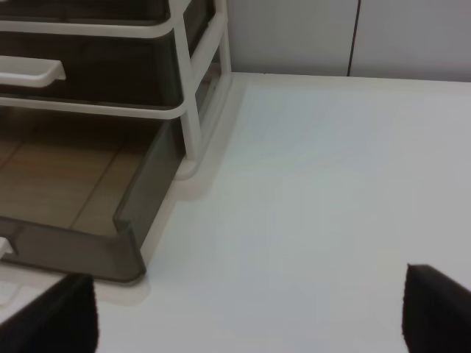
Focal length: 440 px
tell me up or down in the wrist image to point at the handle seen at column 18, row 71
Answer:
up
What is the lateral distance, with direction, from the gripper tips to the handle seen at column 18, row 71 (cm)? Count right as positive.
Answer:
-18.9
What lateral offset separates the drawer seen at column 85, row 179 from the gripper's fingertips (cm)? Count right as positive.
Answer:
-15.3
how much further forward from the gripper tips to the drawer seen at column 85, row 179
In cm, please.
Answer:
31.8
